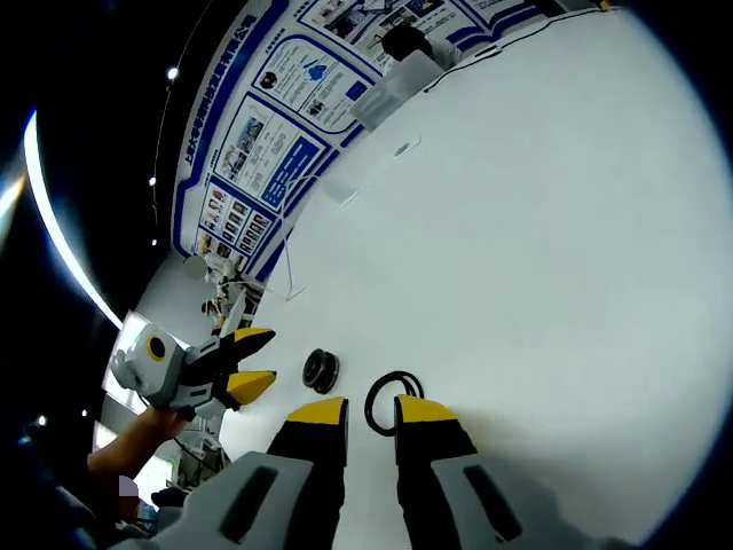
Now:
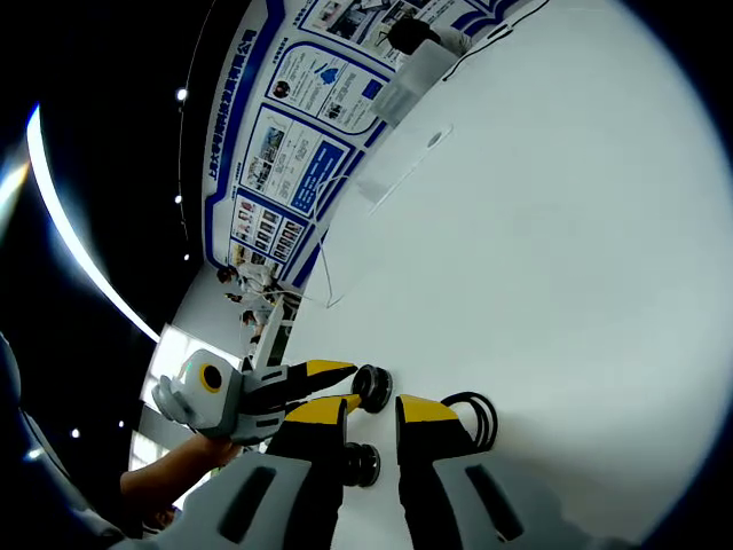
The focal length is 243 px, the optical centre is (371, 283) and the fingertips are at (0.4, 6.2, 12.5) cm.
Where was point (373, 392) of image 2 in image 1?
[321, 373]
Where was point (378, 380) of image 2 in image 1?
[326, 363]
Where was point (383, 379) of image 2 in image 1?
[331, 363]
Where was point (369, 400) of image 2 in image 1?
[317, 381]
